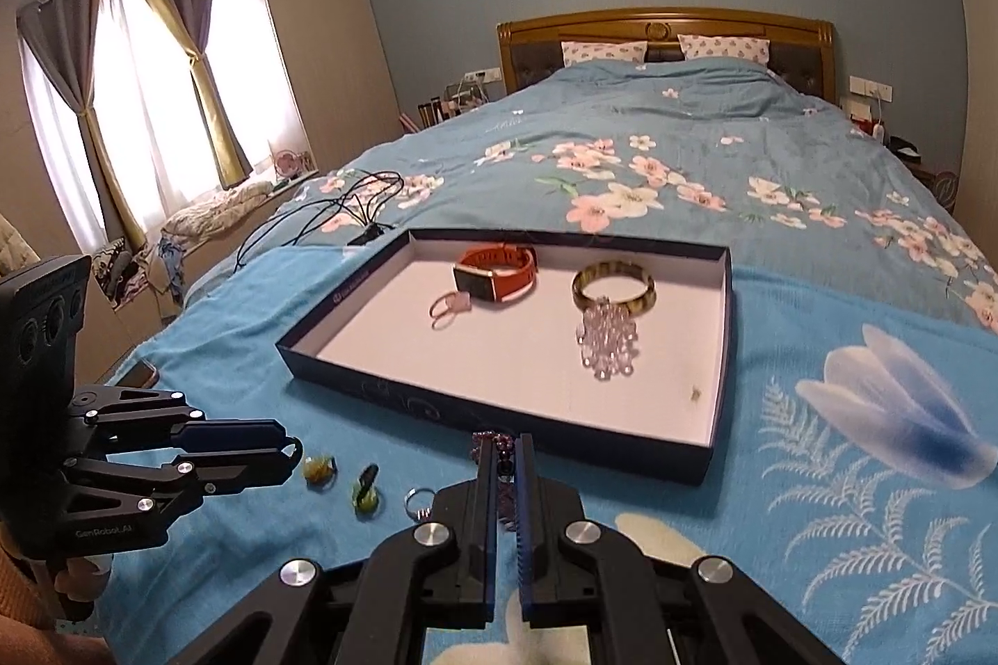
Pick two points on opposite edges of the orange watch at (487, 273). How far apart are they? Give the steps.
Real size ≈ 6.5 cm
Edge pixels: (453, 273), (535, 273)
Apparent size = 535 - 453 = 82 px
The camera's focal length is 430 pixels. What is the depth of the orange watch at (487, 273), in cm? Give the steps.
Depth = focal length × real size / apparent size = 430 × 6.5 / 82 = 34.1 cm
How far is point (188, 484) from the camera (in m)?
0.134
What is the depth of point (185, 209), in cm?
179.0
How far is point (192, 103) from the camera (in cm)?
171.9
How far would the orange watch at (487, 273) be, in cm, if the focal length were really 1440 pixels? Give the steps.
Depth = focal length × real size / apparent size = 1440 × 6.5 / 82 = 114.1 cm
